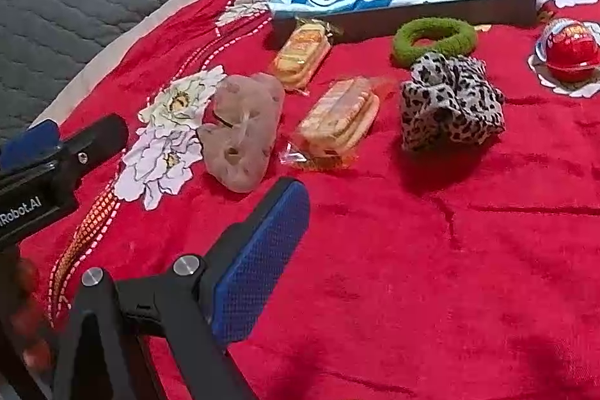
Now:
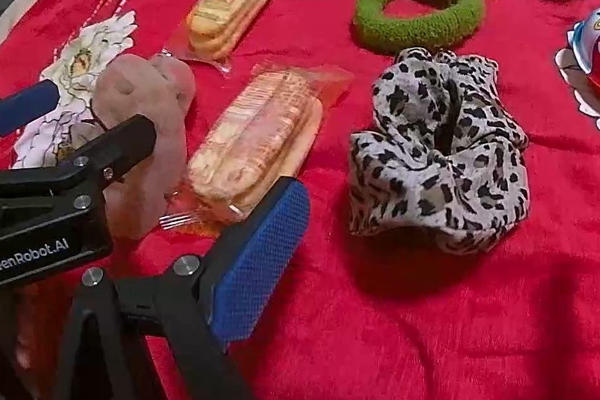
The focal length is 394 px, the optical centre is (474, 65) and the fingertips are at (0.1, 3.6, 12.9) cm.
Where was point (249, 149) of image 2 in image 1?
[339, 112]
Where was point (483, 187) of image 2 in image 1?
[473, 107]
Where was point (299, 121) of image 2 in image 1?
[367, 101]
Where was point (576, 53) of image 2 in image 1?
[538, 53]
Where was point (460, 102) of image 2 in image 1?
[459, 74]
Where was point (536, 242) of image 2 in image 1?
[514, 149]
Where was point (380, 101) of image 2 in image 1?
[415, 73]
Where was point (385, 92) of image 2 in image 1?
[417, 69]
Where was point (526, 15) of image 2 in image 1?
[507, 38]
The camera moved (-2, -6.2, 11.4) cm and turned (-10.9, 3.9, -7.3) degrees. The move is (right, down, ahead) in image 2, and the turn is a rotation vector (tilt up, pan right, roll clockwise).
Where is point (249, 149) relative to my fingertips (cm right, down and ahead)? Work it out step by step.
In image 1: (339, 112)
Lens distortion: significant, but it mostly cancels in the depth
Corrected for the turn = (339, 112) rotated by (10.9, -3.9, 7.3) degrees = (308, 17)
Disparity in y = 17 - 149 = -132 px
Pixels from centre = 17 - 65 = -48 px
Depth = (focal length * move down - pixels from centre * move ahead) / disparity = (394 * (-6.2) - (-48) * 11.4) / (-132) = (-2442.8 - (-547.2)) / (-132) = -1895.6 / (-132) = 14.4 cm
Right of the camera: about -9.6 cm
Down from the camera: about 3.5 cm
Offset = (right, down, depth) - fingertips = (-9.6, 3.5, 14.4) - (0.1, 3.6, 12.9) = (-9.7, -0.1, 1.5) cm
Would closing now pinch that exact spot? no
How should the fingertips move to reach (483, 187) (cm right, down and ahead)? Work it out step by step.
In image 1: (473, 107)
Lens distortion: small
Corrected for the turn = (473, 107) rotated by (10.9, -3.9, 7.3) degrees = (446, 30)
Disparity in y = 30 - 187 = -157 px
Pixels from centre = 30 - 65 = -35 px
Depth = (focal length * move down - pixels from centre * move ahead) / disparity = (394 * (-6.2) - (-35) * 11.4) / (-157) = (-2442.8 - (-399)) / (-157) = -2043.8 / (-157) = 13.0 cm
Right of the camera: about 0.3 cm
Down from the camera: about 4.2 cm
Offset = (right, down, depth) - fingertips = (0.3, 4.2, 13.0) - (0.1, 3.6, 12.9) = (0.2, 0.6, 0.1) cm
Would closing now pinch that exact spot? yes
